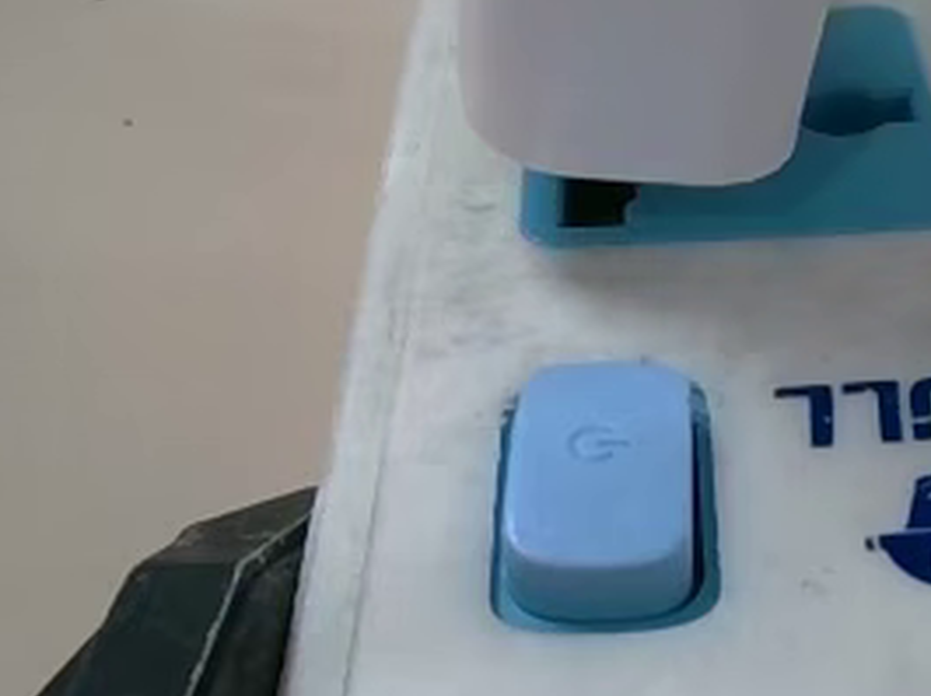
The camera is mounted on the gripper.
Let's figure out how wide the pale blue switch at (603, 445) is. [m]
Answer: 0.011 meters
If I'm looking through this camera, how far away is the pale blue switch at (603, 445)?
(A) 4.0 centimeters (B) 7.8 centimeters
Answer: B
